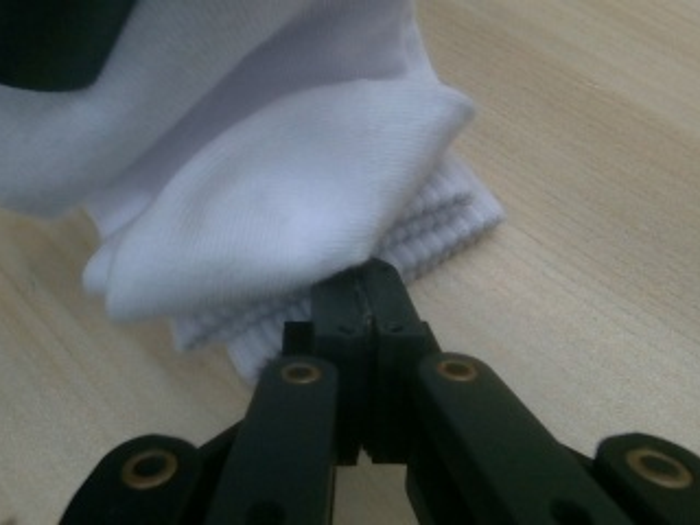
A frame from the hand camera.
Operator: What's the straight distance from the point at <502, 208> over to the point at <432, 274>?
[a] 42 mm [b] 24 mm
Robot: [b] 24 mm
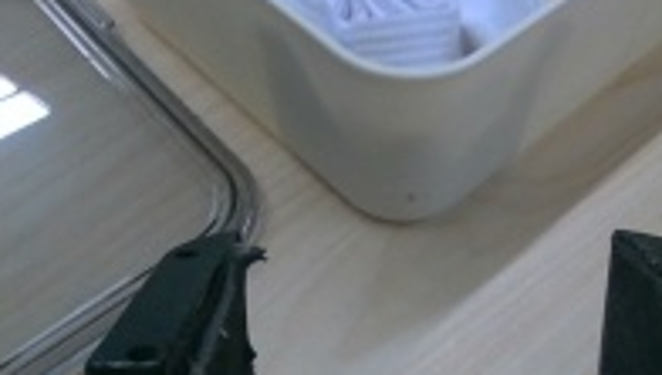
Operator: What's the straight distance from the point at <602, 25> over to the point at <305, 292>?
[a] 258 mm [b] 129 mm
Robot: [b] 129 mm
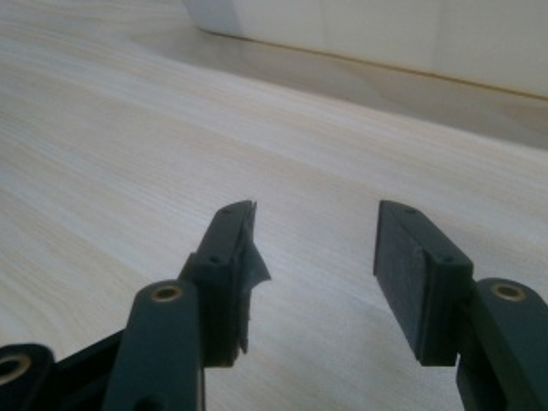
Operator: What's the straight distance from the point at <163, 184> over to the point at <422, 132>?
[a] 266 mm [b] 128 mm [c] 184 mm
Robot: [b] 128 mm
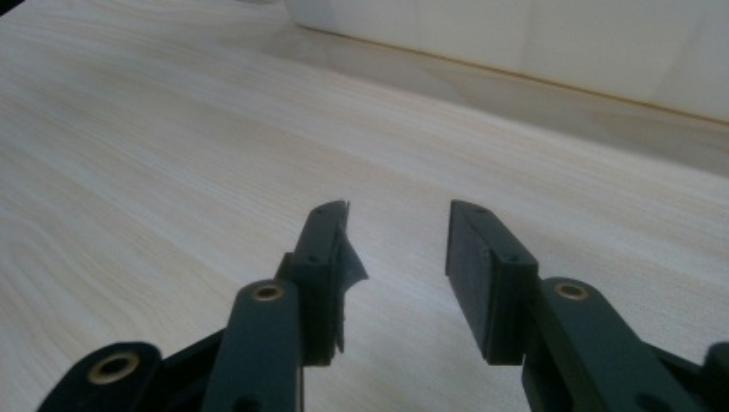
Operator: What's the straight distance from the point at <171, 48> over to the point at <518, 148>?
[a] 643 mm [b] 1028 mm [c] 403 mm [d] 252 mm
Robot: [d] 252 mm
